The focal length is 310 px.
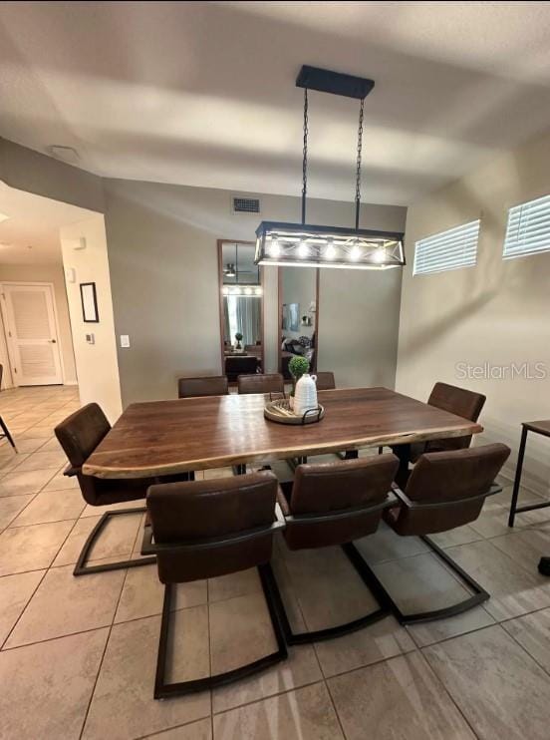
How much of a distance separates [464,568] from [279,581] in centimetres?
110

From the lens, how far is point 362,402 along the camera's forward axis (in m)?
2.35

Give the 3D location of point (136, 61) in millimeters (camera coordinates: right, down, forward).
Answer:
(-695, -1542, 1538)

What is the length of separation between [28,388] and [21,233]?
3.68 meters

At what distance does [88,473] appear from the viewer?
4.41 feet

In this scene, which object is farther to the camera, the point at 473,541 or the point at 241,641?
the point at 473,541

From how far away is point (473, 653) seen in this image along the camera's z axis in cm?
136

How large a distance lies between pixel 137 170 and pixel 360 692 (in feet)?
12.5

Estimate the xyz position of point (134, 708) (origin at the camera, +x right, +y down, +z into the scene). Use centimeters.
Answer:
(-54, 129, 117)

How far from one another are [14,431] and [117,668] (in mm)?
3700

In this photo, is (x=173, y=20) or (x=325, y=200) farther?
(x=325, y=200)

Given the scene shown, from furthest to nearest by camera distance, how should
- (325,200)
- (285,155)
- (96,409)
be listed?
(325,200) > (285,155) > (96,409)

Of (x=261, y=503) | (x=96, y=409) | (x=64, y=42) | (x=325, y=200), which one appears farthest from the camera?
(x=325, y=200)

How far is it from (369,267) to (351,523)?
175cm

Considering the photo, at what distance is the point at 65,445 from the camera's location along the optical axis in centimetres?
160

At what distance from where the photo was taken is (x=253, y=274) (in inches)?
136

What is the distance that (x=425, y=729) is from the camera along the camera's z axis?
112cm

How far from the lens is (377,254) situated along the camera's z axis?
2.20 metres

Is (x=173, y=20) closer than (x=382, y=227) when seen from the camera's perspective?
Yes

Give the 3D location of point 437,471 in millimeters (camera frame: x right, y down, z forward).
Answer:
(723, 449, 1365)

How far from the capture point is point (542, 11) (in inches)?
50.1

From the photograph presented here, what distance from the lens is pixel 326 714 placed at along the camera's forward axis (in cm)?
115

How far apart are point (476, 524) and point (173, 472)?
217 centimetres
